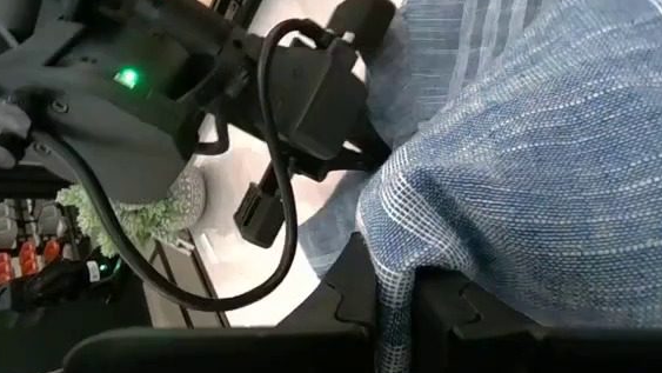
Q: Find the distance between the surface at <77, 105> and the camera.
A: 6.3 inches
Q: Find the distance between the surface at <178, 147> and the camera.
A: 6.8 inches
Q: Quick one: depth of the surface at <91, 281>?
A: 25.8 inches
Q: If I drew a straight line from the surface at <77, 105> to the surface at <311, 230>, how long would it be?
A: 8.0 inches
